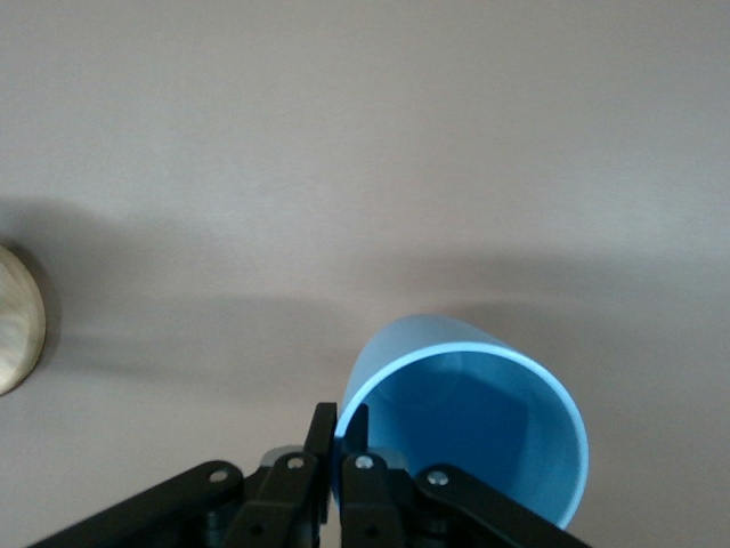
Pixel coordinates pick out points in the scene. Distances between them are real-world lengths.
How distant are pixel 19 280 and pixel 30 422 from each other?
115 mm

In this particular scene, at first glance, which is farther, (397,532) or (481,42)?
(481,42)

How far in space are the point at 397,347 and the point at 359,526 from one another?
7.5 centimetres

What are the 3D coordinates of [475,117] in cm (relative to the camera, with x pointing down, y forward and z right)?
(-11.7, 31.9, 7.7)

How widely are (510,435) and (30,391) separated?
0.362m

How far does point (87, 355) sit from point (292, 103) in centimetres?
24.9

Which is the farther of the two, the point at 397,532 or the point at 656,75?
the point at 656,75

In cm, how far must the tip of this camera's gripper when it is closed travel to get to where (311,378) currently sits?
17.8

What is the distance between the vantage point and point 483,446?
0.197 meters

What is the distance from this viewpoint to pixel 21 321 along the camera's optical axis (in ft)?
1.068

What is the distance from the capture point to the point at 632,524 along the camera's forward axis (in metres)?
0.346

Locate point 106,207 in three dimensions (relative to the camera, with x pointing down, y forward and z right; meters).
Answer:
(-0.054, 0.329, -0.197)

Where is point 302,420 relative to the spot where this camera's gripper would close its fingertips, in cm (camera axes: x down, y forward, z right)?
(4.8, 17.8, -4.1)

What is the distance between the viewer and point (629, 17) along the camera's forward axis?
31.1 cm

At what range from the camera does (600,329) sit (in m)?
0.332

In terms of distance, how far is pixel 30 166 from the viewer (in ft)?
1.074

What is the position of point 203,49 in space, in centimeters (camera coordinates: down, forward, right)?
(-16.6, 31.7, -11.9)

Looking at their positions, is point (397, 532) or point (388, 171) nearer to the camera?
point (397, 532)

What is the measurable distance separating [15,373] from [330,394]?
9.34 inches

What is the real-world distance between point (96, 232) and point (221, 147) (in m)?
0.115

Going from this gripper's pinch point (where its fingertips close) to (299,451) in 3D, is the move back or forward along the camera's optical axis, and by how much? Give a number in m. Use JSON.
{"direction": "back", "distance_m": 0.039}

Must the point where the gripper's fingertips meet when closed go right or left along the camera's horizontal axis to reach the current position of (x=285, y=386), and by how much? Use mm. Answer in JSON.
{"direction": "left", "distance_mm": 53}

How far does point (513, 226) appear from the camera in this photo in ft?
1.068

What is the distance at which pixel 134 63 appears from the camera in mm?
319

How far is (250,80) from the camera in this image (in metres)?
0.319
